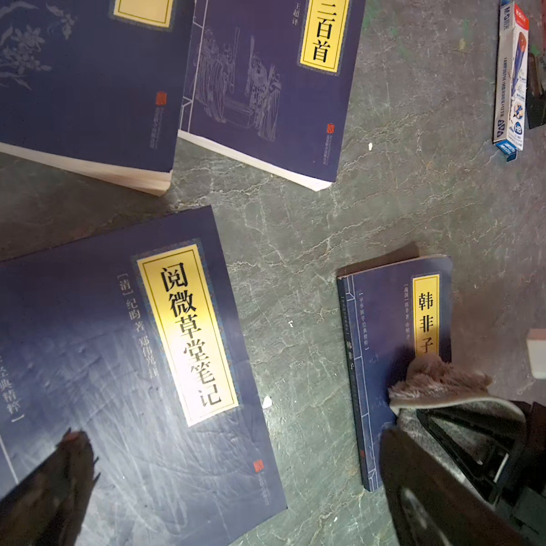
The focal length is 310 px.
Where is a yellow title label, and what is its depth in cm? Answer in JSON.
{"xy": [174, 281], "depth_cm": 15.5}
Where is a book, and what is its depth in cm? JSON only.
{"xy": [90, 336], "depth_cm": 14.6}
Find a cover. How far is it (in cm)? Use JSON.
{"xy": [53, 76], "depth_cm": 15.6}
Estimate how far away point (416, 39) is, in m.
0.334
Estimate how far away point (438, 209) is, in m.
0.350
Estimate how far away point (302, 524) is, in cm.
24.8
